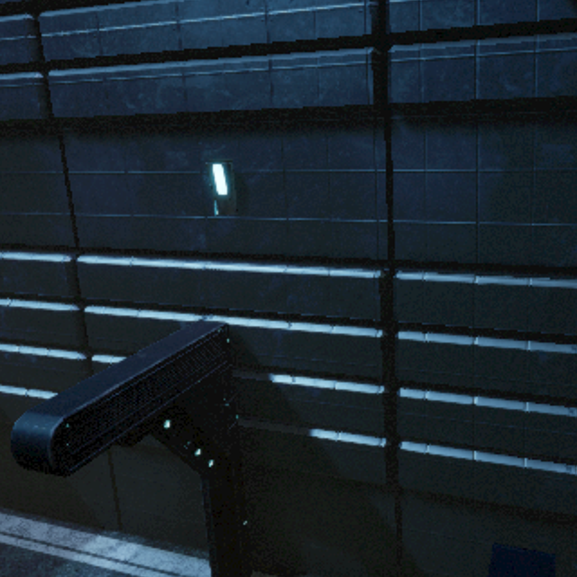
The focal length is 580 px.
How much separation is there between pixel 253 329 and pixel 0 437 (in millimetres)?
7220

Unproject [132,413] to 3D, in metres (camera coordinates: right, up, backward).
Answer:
(-1.96, -1.63, -8.13)

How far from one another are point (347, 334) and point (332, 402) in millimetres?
1246

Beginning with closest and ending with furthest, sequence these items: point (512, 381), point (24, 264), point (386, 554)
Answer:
point (512, 381)
point (386, 554)
point (24, 264)

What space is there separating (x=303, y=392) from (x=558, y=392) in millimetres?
4035

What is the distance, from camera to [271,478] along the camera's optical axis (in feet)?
35.4

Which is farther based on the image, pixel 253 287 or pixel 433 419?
pixel 253 287

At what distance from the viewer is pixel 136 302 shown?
35.4 feet

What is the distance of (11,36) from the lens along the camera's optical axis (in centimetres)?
1043

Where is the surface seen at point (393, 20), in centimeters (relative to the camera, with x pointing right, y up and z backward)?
(143, 360, -745)

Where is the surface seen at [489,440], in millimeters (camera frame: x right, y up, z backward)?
(3063, -2299, -8432)

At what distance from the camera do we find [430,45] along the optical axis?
736 cm

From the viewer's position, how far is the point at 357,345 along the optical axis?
9.01m

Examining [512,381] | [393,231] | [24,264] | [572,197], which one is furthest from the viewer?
[24,264]

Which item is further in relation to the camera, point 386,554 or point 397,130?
point 386,554

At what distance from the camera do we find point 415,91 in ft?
24.8

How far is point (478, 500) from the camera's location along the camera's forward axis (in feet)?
29.0

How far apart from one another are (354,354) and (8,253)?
7.09m

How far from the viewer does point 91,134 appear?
10508mm

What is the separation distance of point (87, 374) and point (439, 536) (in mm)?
7150

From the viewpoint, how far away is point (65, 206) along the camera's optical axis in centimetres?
1120

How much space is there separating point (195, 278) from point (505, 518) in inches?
251

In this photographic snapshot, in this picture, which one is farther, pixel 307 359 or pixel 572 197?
pixel 307 359
